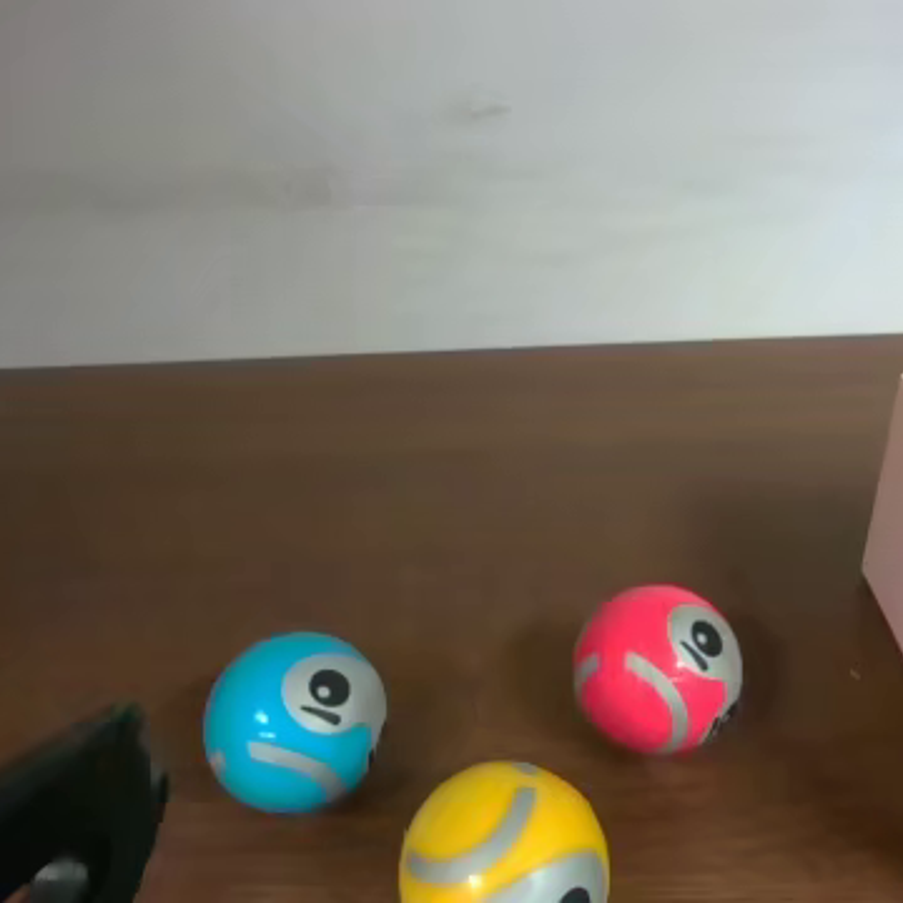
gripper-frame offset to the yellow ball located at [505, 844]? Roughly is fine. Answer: left by 1 cm, down by 11 cm, forward by 7 cm
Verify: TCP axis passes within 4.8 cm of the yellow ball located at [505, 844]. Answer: no
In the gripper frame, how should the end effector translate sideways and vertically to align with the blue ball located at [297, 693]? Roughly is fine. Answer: left by 8 cm, down by 11 cm
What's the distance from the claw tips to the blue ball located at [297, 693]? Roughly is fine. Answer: approx. 18 cm
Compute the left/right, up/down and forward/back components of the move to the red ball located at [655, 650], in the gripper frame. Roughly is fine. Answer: right by 3 cm, down by 11 cm, forward by 14 cm
